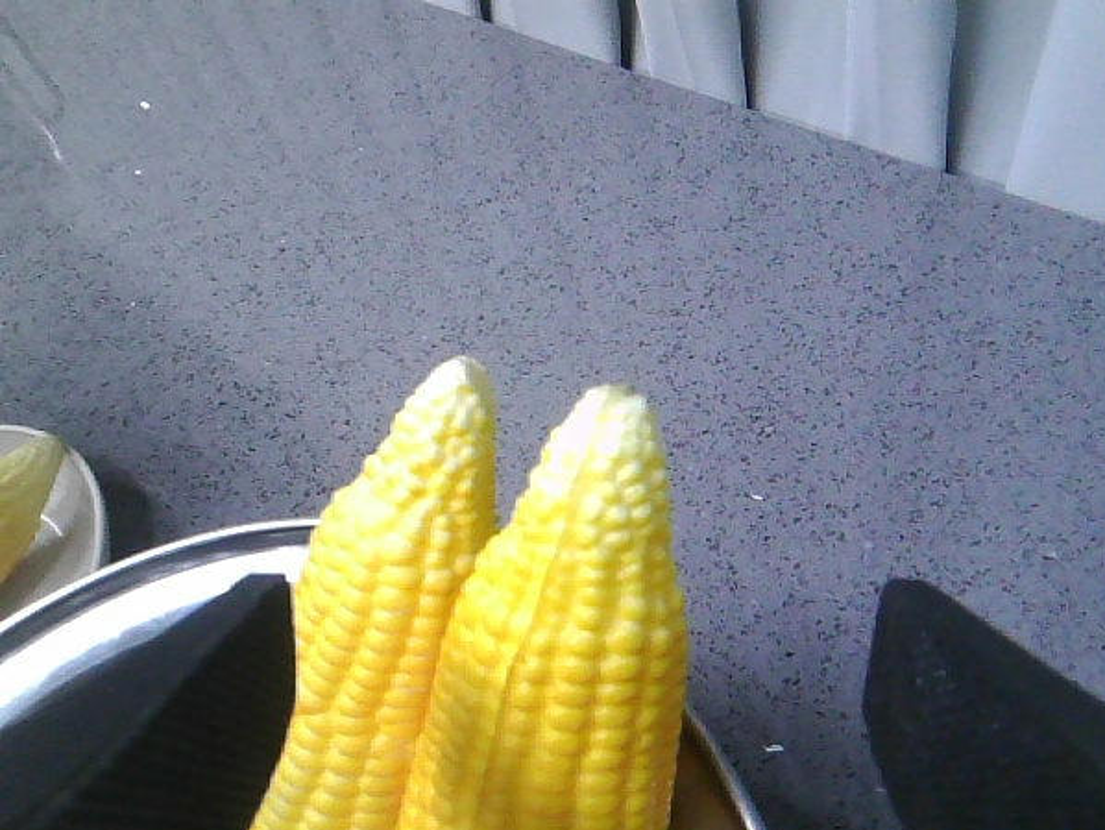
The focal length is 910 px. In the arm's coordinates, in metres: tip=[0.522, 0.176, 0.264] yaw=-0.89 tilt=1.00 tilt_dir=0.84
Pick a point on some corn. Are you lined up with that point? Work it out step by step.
Corn: pixel (540, 784)
Spot straight below the gripper: (625, 706)
Error right in the picture ≈ -0.015 m
Error up in the picture ≈ -0.010 m
Picture right, in the arm's axes = (cos(yaw), sin(yaw)) = (cos(-0.89), sin(-0.89)) = (0.629, -0.777)
Picture up, in the arm's axes = (-sin(yaw), cos(yaw)) = (0.777, 0.629)
Move = error right × picture right + error up × picture up = -0.015 × (0.629, -0.777) + (-0.010) × (0.777, 0.629) = (-0.017, 0.005) m
Target = tip + move = (0.522, 0.176) + (-0.017, 0.005) = (0.505, 0.181) m
Distance to move = √((-0.017)² + 0.005²) = 0.018 m
Lined up (within 0.02 m)? 0.018 < 0.02, so yes
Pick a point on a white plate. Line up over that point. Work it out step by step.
White plate: pixel (67, 549)
Spot straight below the gripper: (625, 706)
Error right in the picture ≈ -0.272 m
Error up in the picture ≈ 0.136 m
Picture right, in the arm's axes = (cos(yaw), sin(yaw)) = (cos(-0.89), sin(-0.89)) = (0.629, -0.777)
Picture up, in the arm's axes = (-sin(yaw), cos(yaw)) = (0.777, 0.629)
Move = error right × picture right + error up × picture up = -0.272 × (0.629, -0.777) + 0.136 × (0.777, 0.629) = (-0.065, 0.297) m
Target = tip + move = (0.522, 0.176) + (-0.065, 0.297) = (0.457, 0.473) m
Distance to move = √((-0.065)² + 0.297²) = 0.304 m
Lined up to begin with (within 0.02 m)? 0.304 ≥ 0.02, so no
